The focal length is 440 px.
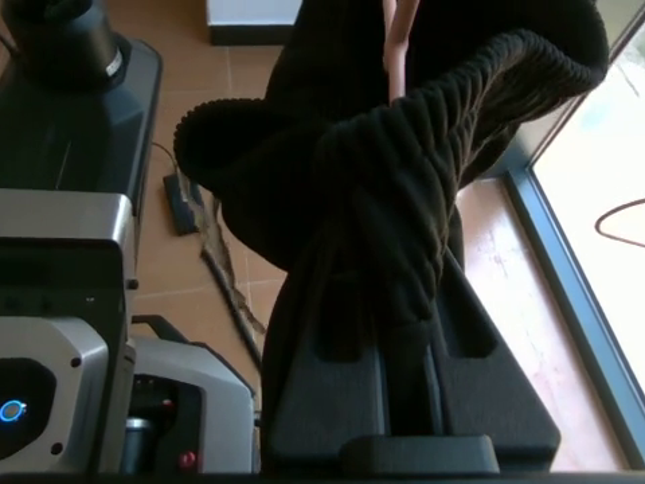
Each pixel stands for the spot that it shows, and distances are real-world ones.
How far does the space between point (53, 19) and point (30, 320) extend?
271mm

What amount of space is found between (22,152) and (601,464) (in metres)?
1.403

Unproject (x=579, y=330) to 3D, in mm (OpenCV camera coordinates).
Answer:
(786, 269, 1261)

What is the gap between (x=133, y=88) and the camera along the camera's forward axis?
481 millimetres

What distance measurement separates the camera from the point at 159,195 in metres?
1.444

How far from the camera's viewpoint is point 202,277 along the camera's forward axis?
132.2cm

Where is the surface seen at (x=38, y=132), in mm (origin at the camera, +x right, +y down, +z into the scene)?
(-276, -107, 437)

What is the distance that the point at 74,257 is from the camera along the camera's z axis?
0.394 m

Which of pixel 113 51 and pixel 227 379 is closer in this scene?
pixel 113 51

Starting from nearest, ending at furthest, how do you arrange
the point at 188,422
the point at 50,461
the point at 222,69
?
the point at 50,461, the point at 188,422, the point at 222,69

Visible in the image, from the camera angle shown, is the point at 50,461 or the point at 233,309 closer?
the point at 50,461

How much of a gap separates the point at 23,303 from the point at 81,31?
256mm

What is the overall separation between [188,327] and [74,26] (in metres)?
0.955

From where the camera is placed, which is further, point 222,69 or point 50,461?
point 222,69

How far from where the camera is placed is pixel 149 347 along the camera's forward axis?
38.42 inches

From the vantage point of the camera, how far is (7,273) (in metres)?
0.389

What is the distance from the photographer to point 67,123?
1.464ft

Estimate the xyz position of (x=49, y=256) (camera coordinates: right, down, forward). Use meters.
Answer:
(-0.238, 0.012, 0.391)

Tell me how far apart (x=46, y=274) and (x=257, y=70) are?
156.7 cm

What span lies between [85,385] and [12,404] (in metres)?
0.051

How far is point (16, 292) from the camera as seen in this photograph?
38.9cm

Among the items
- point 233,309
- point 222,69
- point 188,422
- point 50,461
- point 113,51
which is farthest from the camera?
point 222,69

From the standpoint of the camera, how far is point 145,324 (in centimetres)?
107.3
